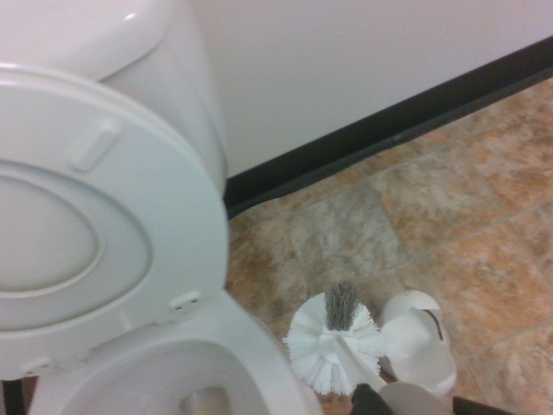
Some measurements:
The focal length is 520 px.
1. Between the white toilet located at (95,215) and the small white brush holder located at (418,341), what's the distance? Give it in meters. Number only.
0.554
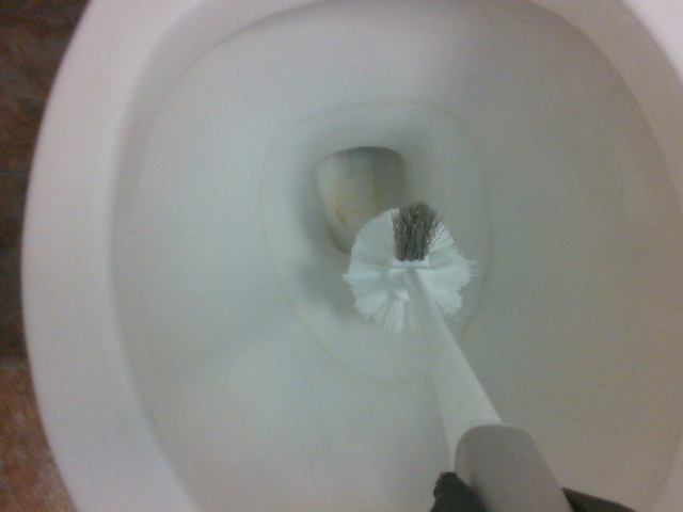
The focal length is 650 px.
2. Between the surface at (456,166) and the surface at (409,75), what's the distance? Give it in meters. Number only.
0.087
